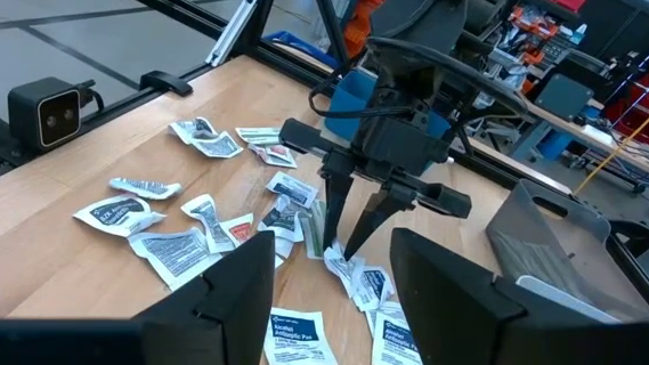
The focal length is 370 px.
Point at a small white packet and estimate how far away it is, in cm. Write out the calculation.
Pixel: (148, 189)
Edge pixels: (109, 185), (177, 193)
Size in pixels = sqrt((177 - 109)^2 + (193 - 185)^2) = 68 px
Physical size: about 5.5 cm
Distance from the camera = focal length * physical size / size in pixels = 370 * 5.5 / 68 = 29.9 cm
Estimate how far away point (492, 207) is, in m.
0.579
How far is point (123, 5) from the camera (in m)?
2.730
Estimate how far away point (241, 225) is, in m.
0.331
